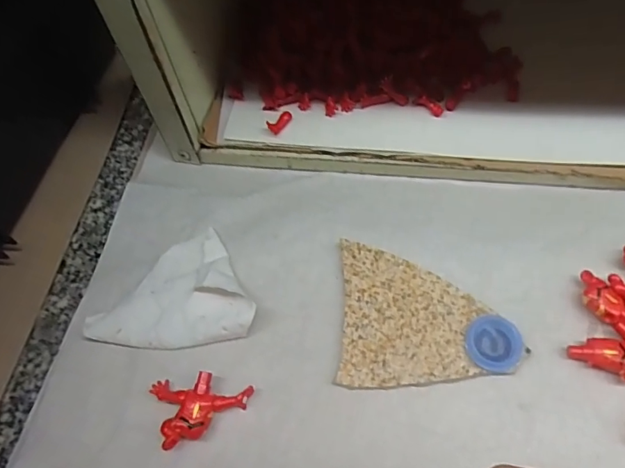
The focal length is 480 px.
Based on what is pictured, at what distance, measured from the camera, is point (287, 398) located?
25.2cm

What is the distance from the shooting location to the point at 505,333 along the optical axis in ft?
0.818

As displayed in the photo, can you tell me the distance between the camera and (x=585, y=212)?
293 mm

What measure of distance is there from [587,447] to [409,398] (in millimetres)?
89

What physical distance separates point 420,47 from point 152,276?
237 mm

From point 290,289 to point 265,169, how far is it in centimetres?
9.1

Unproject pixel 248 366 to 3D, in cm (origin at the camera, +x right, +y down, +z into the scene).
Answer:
(-3.4, 7.2, 26.2)

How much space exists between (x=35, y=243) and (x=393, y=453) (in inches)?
9.48

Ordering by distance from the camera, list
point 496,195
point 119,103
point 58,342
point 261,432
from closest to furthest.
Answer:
point 261,432 < point 58,342 < point 496,195 < point 119,103

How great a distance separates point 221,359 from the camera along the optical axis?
265 millimetres

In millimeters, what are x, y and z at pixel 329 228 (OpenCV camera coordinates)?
(11, -4, 298)

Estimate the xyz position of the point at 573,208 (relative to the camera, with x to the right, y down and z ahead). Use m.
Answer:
(0.169, -0.016, 0.296)

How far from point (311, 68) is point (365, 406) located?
22.2 centimetres

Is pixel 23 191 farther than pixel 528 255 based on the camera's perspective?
Yes

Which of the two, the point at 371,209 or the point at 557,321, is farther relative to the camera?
the point at 371,209

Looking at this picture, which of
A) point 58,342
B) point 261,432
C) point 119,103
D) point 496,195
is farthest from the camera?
point 119,103

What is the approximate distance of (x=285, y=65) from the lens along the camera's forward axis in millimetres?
332

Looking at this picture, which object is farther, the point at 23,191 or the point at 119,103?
the point at 119,103

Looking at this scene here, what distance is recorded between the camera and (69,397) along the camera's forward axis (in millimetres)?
258

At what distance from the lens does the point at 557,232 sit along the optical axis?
28.6cm

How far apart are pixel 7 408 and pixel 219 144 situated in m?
0.187

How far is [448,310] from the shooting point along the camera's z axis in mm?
262

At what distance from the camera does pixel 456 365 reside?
0.808ft
